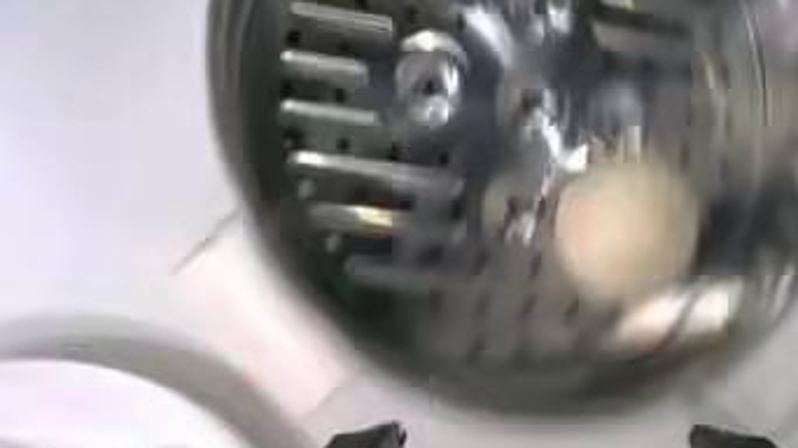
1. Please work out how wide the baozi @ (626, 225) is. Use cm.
My estimate is 7.9 cm.
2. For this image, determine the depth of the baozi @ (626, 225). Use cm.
Estimated at 40.5 cm.
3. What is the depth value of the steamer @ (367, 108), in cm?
It's roughly 38.4 cm from the lens.
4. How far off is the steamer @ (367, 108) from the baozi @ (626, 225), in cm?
About 14.7 cm.
